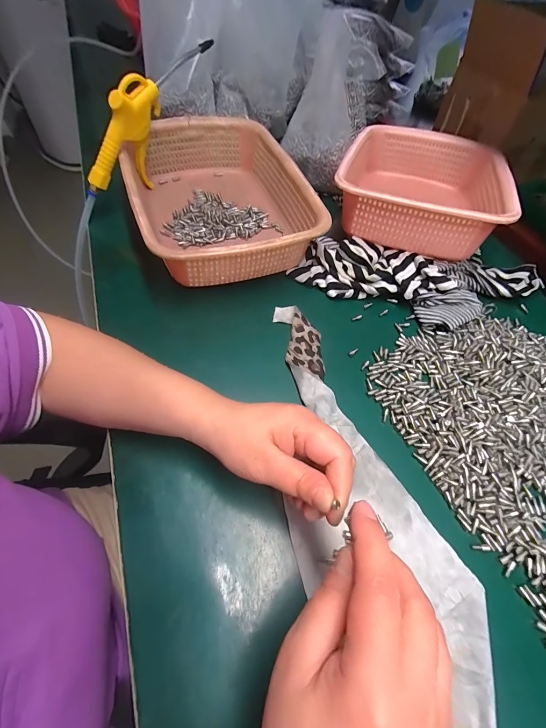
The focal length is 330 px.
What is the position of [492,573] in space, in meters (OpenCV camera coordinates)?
(0.175, 0.167, 0.259)

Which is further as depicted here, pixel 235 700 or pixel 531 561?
pixel 531 561

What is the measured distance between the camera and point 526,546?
0.871 ft

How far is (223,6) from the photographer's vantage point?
45.7 centimetres

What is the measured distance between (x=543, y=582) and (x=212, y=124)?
65.6cm

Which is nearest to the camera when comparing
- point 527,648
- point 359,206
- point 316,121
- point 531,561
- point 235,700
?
point 235,700

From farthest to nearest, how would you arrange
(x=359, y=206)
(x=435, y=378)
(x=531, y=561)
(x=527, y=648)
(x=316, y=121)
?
(x=316, y=121) → (x=359, y=206) → (x=435, y=378) → (x=531, y=561) → (x=527, y=648)

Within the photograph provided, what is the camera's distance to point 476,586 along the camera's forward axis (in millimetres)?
247

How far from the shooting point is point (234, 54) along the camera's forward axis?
54.0 cm

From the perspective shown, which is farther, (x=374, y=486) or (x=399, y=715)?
(x=374, y=486)

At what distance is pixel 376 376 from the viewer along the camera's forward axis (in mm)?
352

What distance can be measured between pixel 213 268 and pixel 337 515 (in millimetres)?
282

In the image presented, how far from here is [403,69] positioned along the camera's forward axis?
669 mm

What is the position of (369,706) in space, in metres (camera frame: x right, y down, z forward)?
(0.037, 0.133, 0.126)

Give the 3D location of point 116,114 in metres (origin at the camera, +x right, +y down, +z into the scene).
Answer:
(-0.189, -0.301, 0.393)

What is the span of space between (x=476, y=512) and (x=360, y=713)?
20.9 centimetres

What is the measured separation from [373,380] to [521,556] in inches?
7.39

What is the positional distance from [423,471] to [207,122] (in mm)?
555

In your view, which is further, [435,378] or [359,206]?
[359,206]

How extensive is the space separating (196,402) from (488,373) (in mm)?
321

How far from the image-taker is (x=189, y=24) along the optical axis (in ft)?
1.52

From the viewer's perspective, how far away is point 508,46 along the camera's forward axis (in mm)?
517

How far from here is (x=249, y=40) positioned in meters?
0.52
